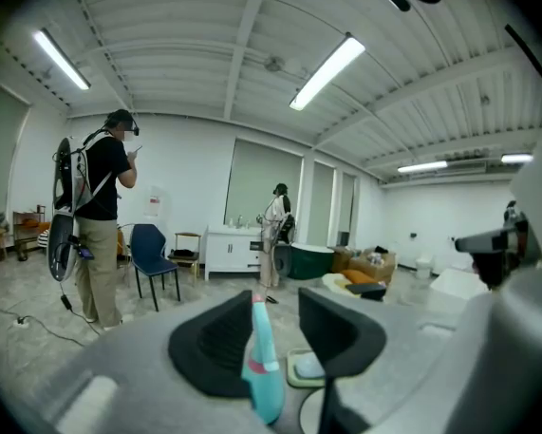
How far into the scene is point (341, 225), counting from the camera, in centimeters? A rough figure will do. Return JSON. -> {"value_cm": 363}
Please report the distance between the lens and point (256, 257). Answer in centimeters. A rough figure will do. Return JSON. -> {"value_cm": 214}
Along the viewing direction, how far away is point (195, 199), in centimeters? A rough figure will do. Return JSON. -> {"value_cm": 225}
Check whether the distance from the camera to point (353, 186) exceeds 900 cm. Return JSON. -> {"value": false}
